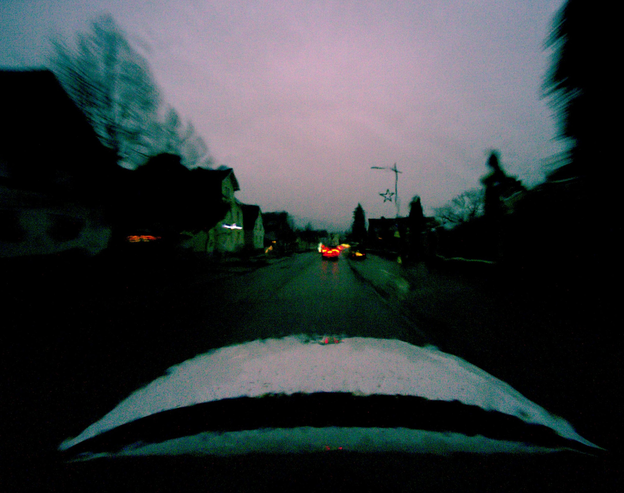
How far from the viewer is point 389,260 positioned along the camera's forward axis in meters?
21.2

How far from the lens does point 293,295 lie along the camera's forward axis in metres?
7.72

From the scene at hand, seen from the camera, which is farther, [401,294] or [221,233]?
[221,233]

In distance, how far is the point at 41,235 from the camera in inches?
519

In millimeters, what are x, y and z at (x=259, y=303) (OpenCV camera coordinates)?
(-1440, 1527, 6739)

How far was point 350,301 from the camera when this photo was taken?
680 cm

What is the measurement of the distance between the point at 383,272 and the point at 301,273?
14.6ft

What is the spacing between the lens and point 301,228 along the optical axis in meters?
70.5

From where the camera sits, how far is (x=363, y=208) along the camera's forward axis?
60640mm

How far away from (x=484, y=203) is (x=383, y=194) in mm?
11272

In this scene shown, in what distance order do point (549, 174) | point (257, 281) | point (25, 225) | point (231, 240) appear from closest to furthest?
1. point (549, 174)
2. point (257, 281)
3. point (25, 225)
4. point (231, 240)

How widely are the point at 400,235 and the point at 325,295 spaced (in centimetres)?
1565

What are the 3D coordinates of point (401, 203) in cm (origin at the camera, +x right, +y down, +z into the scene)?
(783, -373, 2132)

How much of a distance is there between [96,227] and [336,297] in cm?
1737

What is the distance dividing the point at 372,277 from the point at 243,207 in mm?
35476

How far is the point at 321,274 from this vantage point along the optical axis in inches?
520

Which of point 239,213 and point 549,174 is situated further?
point 239,213

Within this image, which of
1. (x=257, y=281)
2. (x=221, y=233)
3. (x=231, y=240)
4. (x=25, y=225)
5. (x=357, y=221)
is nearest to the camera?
(x=257, y=281)

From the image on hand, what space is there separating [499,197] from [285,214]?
4108 centimetres

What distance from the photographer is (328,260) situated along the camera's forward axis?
27.5 metres

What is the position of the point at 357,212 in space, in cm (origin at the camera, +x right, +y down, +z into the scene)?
(1100, -819, 5967)

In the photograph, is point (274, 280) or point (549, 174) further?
point (274, 280)

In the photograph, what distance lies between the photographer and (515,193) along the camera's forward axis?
10.6 meters
